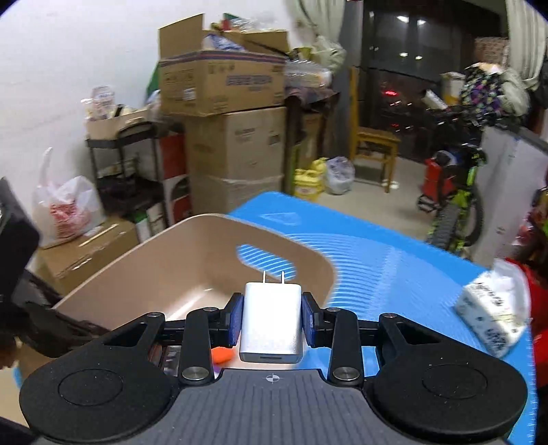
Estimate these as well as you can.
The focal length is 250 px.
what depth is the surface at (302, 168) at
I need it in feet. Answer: About 5.1 feet.
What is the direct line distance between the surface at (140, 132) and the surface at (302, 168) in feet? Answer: Best guess: 3.3 feet.
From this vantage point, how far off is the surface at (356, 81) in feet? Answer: I'd say 5.1 feet.
